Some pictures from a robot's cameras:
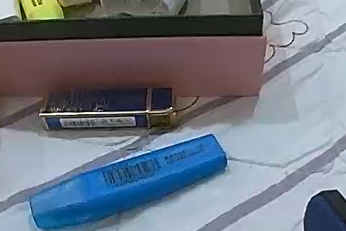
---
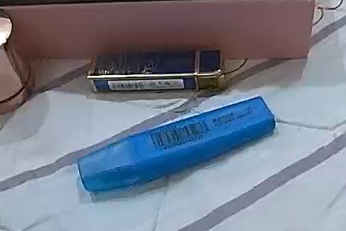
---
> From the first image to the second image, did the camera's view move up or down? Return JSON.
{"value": "down"}
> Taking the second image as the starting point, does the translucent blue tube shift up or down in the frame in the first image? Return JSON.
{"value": "down"}
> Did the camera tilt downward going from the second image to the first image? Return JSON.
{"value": "no"}
